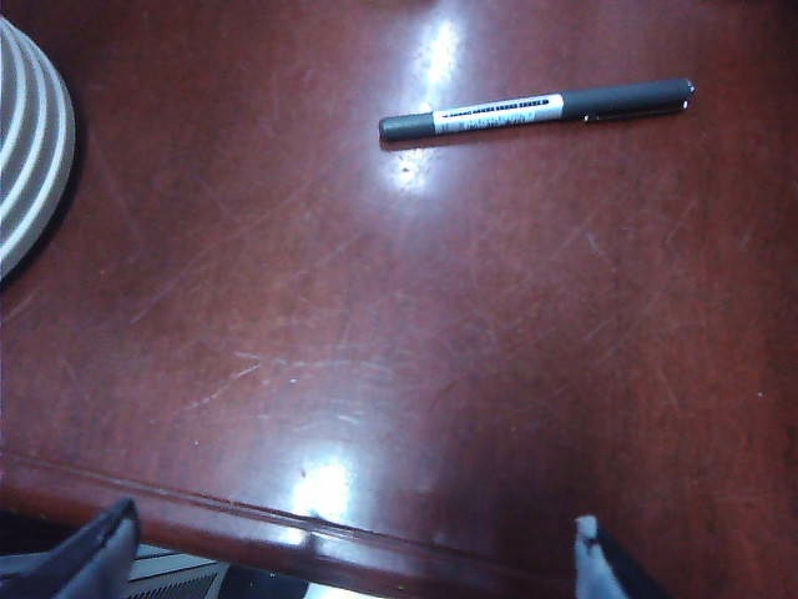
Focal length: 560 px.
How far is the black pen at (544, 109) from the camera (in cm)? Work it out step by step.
Actual span: about 13.3 cm
Edges: (379, 128), (691, 93)
Span in the image = sqrt((691 - 379)^2 + (128 - 93)^2) = 314 px
Distance from the camera = focal length * actual span / span in the image = 560 * 13.3 / 314 = 23.7 cm
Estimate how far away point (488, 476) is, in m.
0.200
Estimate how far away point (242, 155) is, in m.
0.247
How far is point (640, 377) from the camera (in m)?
0.211
